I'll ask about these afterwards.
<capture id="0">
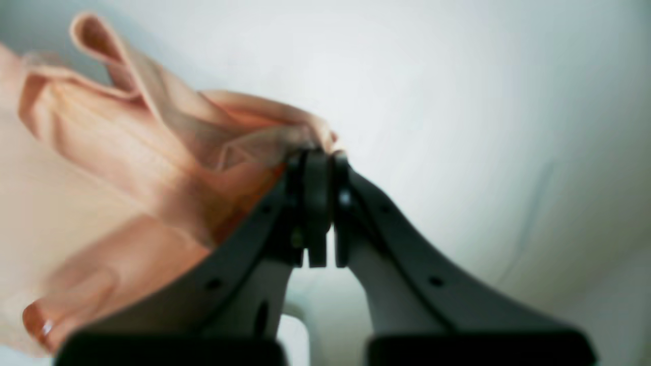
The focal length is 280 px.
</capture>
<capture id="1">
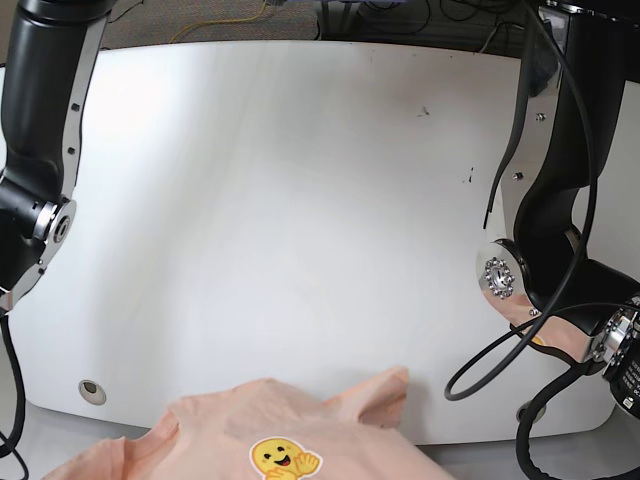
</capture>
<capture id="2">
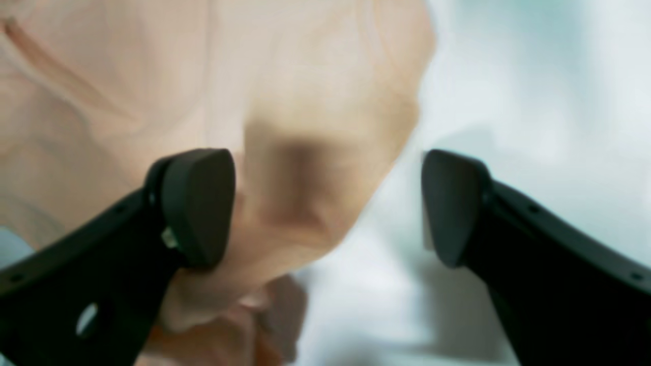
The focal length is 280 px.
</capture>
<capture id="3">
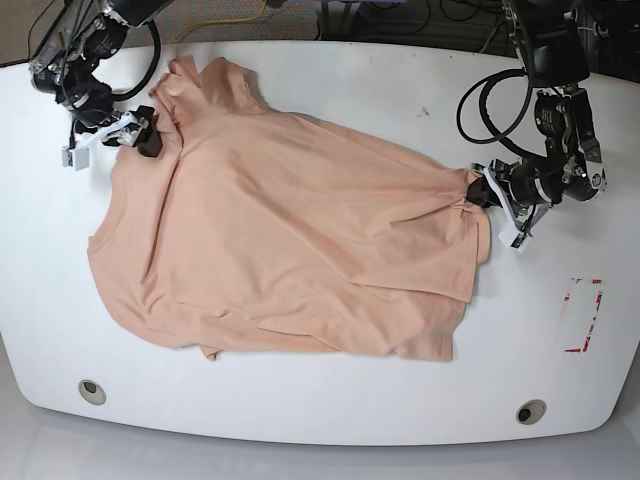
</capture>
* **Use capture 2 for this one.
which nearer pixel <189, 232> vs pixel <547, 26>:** Pixel <189, 232>.
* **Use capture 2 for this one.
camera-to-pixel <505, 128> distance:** 4.4 inches.
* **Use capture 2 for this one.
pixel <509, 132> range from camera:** 4.4 inches.
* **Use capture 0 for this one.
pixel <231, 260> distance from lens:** 2.6 inches.
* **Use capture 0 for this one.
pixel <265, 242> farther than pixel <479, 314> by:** 0.9 inches.
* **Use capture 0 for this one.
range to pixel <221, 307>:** 2.1 inches.
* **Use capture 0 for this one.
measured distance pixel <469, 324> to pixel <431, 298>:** 0.3 inches.
